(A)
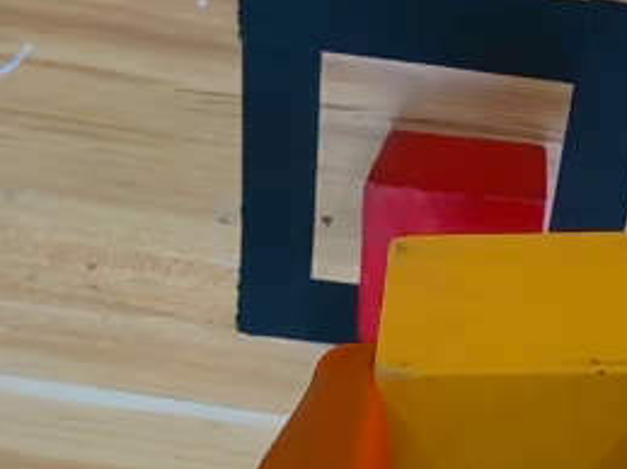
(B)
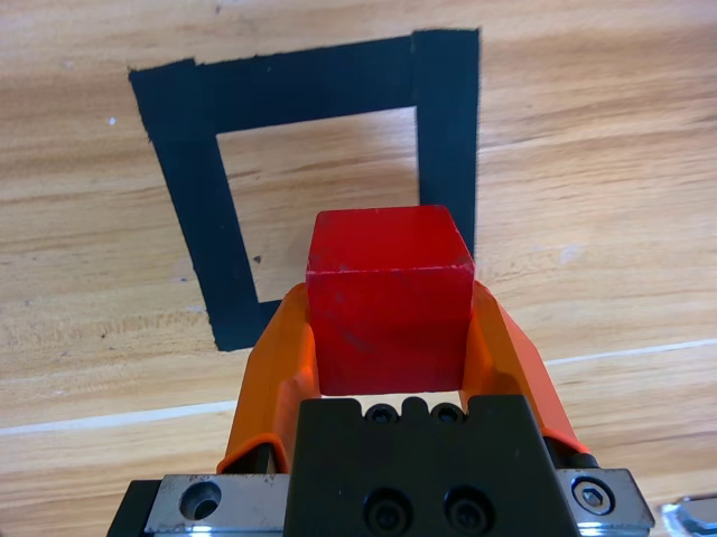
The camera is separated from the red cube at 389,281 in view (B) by 10.3 centimetres.
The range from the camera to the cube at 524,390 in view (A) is 12.3 centimetres.
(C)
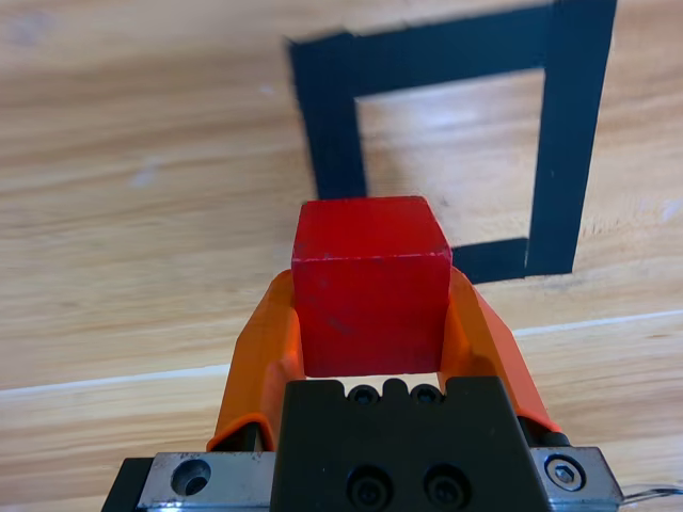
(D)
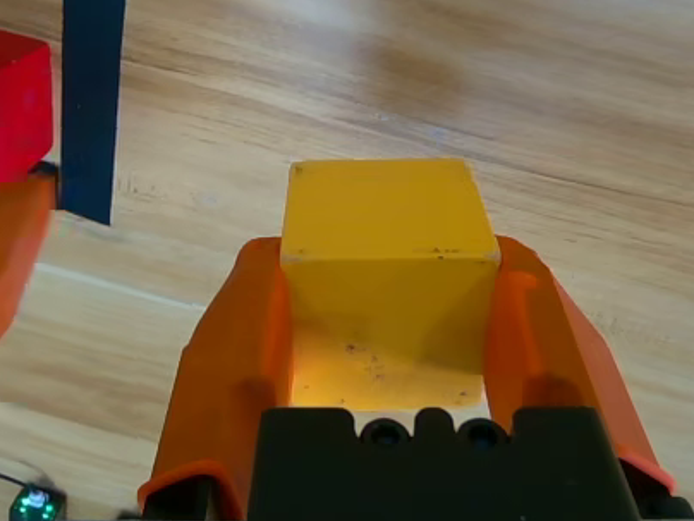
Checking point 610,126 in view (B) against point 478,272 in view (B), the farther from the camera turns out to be point 478,272 in view (B).
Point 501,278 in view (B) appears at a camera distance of 16.7 centimetres.
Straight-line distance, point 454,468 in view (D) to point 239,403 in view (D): 3.6 centimetres.
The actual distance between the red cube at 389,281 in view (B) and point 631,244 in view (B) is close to 11.4 centimetres.
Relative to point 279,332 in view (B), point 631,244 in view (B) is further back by 5.4 centimetres.
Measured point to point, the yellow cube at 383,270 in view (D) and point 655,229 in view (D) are 13.9 centimetres apart.
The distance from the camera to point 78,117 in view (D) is 23.1 centimetres.
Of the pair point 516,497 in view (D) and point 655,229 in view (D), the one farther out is point 655,229 in view (D).
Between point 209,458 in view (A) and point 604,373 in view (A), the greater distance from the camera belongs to point 209,458 in view (A).
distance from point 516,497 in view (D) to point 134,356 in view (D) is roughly 24.7 centimetres
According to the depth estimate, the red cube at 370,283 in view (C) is 10.5 centimetres from the camera.
